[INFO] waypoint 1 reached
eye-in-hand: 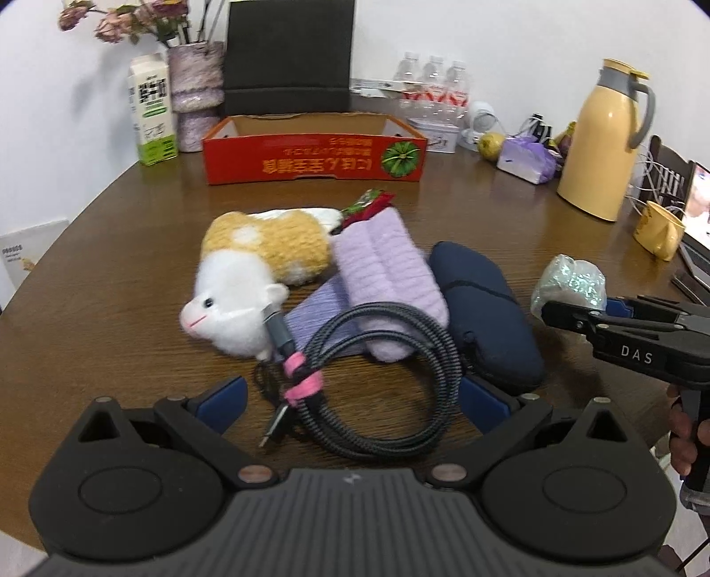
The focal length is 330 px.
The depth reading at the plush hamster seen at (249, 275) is 7.8 in.
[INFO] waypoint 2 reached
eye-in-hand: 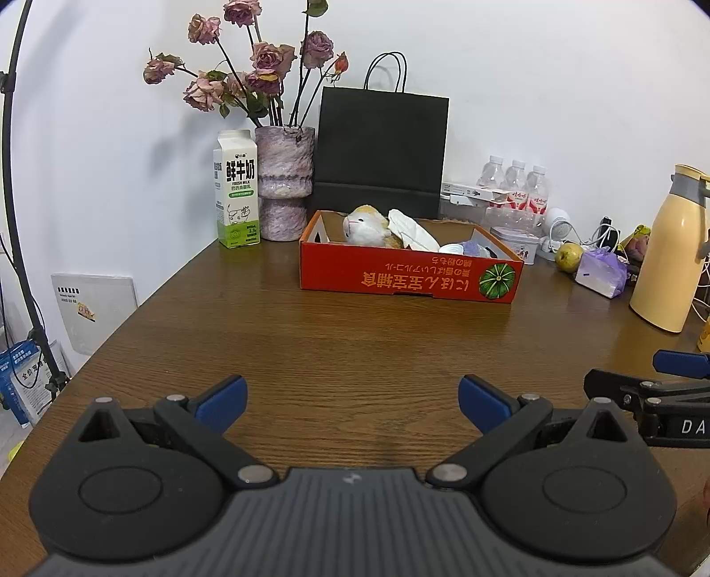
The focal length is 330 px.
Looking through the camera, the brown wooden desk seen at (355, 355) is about 13.4 in away.
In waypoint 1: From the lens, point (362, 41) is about 23.7 in away.
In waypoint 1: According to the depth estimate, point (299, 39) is 19.5 in from the camera.
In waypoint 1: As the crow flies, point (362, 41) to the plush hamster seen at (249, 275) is 27.9 in.
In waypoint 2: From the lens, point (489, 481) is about 2.1 in away.
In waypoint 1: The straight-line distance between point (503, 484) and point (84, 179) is 40.6 in.
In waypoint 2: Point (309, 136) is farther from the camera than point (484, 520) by 22.1 in.
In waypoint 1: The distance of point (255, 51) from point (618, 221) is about 31.8 in.
